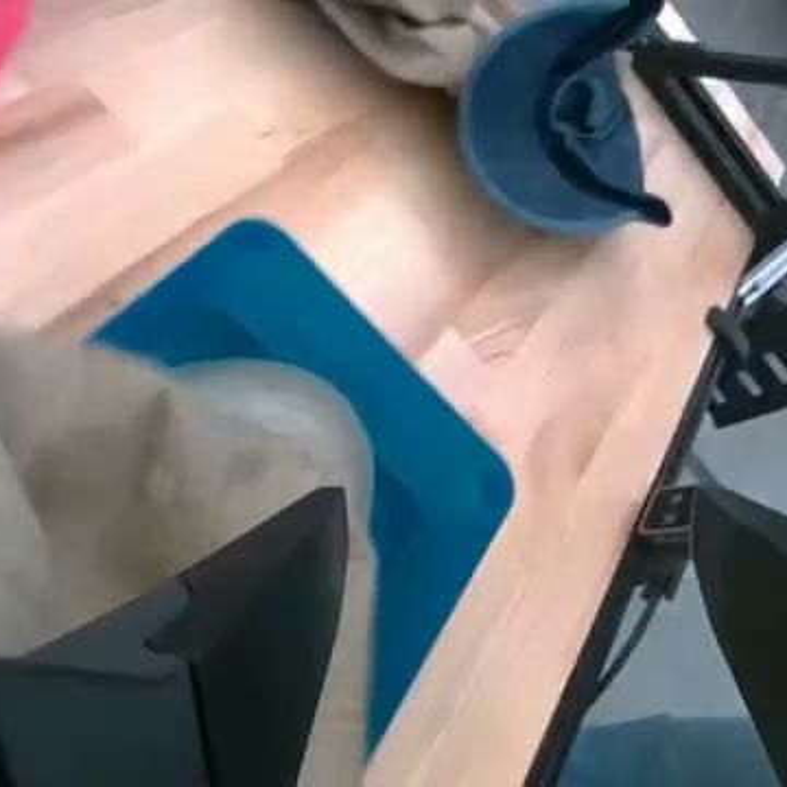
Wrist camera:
What's the remaining forward stroke to the tan hat located at (18, 503)? Use inches.
Answer: 2.6
Which side would I find the tan hat located at (18, 503) on relative to my fingers, left or right?
Answer: left
